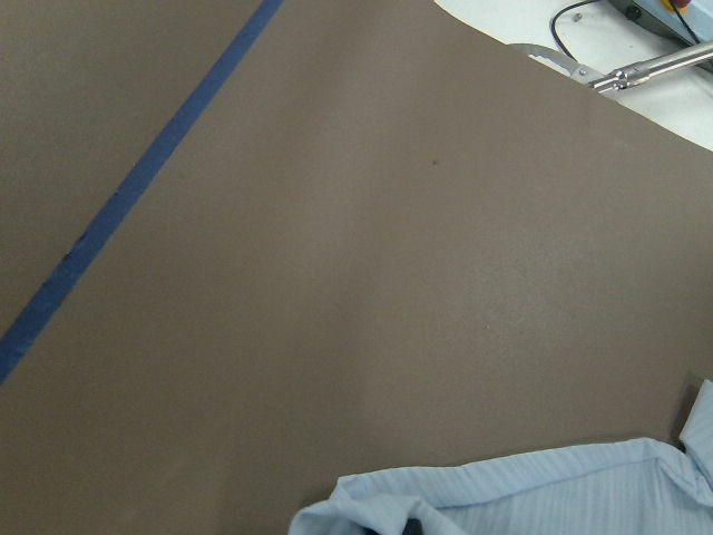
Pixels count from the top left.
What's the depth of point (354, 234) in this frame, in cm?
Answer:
The camera is 24.5 cm from point (354, 234).
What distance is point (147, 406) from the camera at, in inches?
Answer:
Roughly 7.5 in from the viewpoint.
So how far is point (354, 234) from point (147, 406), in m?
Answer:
Somewhere around 0.115 m.
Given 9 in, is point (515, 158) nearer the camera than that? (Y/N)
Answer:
N
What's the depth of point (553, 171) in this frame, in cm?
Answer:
Roughly 29.8 cm.
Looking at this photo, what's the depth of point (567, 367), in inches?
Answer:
The camera is 9.7 in from point (567, 367).
